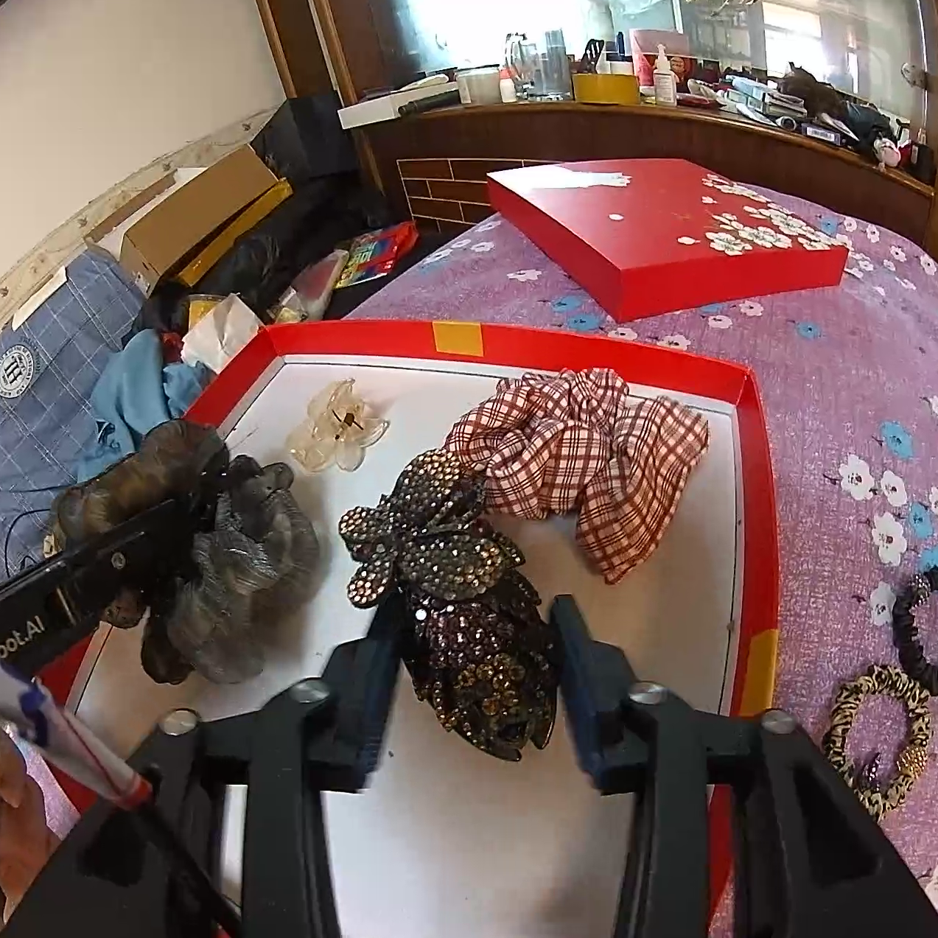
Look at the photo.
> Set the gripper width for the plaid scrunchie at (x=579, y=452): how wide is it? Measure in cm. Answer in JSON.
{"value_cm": 7.2}
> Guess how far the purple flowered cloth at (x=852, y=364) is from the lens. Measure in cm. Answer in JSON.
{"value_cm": 19.8}
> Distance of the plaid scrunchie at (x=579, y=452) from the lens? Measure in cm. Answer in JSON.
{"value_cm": 14.2}
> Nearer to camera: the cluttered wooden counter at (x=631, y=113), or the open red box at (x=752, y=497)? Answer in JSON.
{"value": "open red box"}
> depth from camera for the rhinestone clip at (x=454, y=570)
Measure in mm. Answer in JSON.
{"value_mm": 98}
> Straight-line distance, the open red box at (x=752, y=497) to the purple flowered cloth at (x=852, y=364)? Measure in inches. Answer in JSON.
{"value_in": 6.4}
